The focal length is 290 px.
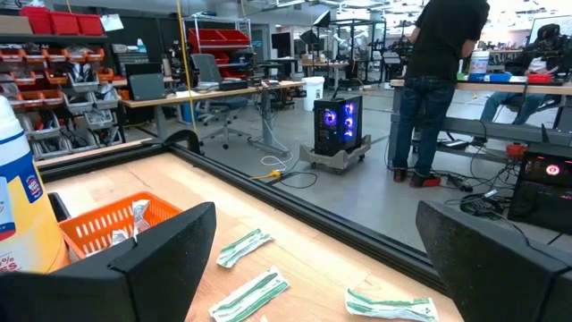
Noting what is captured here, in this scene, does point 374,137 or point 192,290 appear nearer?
point 192,290

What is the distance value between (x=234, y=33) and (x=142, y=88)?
6.981 feet

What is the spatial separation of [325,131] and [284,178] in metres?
0.53

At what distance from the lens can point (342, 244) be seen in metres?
0.39

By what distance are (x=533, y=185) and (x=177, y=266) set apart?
2.09 metres

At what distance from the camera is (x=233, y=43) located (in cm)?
372.7

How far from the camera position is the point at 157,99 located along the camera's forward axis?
6.752ft

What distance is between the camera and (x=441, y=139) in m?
2.30

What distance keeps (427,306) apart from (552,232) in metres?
1.92

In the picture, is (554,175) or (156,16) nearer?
(554,175)

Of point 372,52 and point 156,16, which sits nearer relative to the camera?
point 156,16

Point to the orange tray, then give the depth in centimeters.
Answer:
(103, 223), 37.4 centimeters

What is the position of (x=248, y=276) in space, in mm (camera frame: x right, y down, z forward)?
(-45, 135, 340)

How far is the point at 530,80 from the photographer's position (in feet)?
4.66

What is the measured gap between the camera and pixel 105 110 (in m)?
2.03

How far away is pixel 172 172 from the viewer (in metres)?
0.66

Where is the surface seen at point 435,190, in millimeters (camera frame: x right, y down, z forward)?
(1066, 207, 2059)

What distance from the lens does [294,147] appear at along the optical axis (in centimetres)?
310.4
